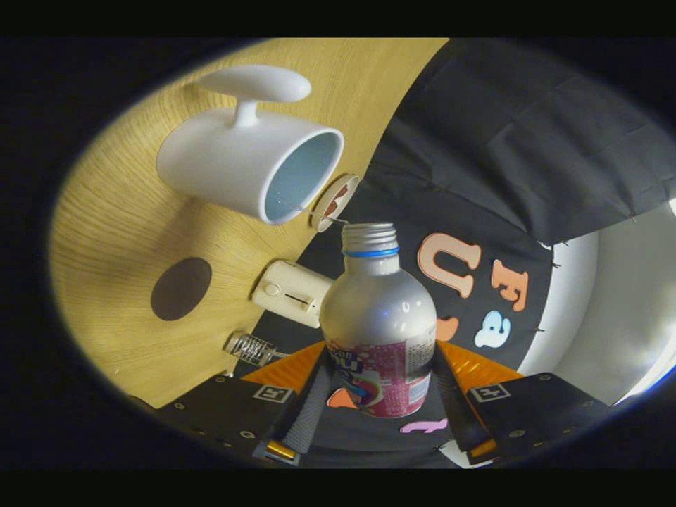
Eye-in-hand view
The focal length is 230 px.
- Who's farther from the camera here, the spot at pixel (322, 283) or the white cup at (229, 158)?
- The spot at pixel (322, 283) sits farther back.
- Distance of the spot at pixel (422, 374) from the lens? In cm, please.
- About 10.8 centimeters from the camera.
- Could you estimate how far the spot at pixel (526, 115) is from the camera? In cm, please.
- Depth: 43.4 centimeters.
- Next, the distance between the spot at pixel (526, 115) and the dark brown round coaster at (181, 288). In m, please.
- Roughly 1.011 meters.
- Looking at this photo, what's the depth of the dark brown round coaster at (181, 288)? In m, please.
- Looks like 0.210 meters.
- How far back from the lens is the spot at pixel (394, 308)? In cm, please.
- That's 9.8 centimeters.
